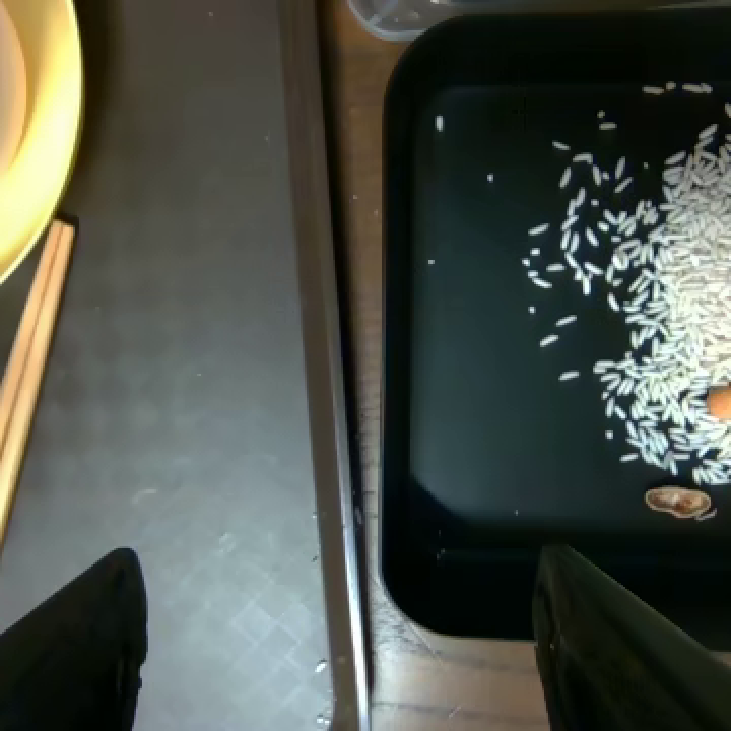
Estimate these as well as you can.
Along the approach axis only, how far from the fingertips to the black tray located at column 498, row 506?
0.127 metres.
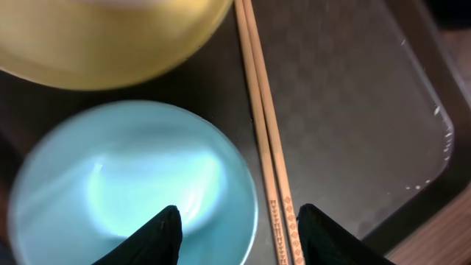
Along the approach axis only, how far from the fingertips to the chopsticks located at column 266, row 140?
0.079 metres.
